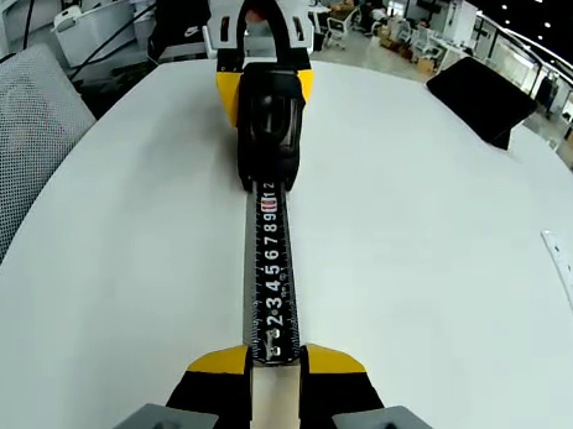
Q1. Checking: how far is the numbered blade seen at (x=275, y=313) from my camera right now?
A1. ~0.123 metres.

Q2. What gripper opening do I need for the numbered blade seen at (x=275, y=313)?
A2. ~0.021 metres.

